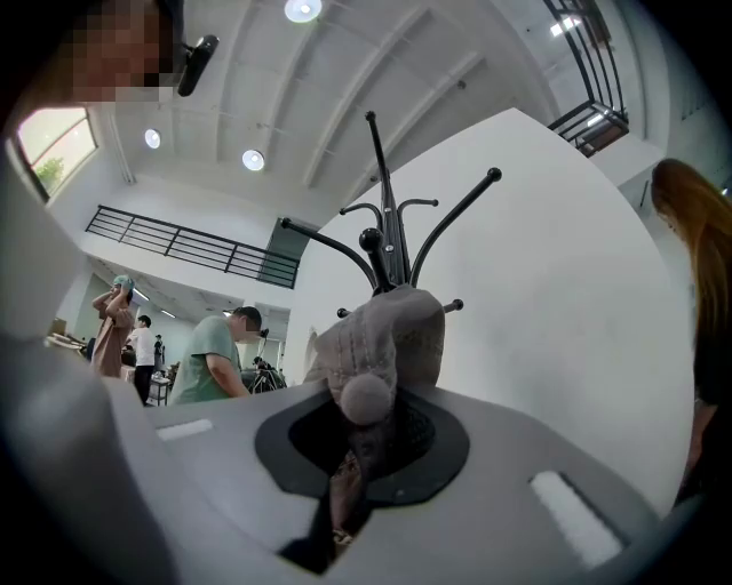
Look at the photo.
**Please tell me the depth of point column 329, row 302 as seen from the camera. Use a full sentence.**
The depth of point column 329, row 302 is 134 centimeters.

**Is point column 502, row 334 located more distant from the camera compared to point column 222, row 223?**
nope

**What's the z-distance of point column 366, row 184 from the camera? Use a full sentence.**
Point column 366, row 184 sits 504 centimeters from the camera.

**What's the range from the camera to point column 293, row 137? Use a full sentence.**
Point column 293, row 137 appears at a camera distance of 346 centimeters.

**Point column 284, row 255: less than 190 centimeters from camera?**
nope

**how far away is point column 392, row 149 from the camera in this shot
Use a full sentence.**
The picture puts point column 392, row 149 at a depth of 399 centimeters.

